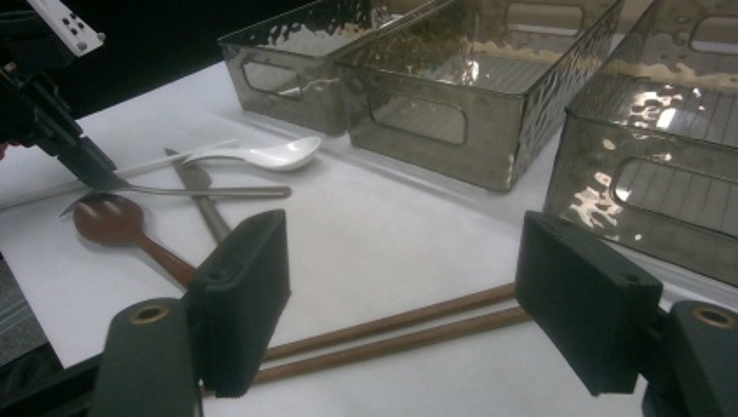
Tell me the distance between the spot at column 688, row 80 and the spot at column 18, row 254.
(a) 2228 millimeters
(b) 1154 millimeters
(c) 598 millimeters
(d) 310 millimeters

c

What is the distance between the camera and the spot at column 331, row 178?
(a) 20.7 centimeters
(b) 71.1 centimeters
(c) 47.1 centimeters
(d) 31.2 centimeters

d

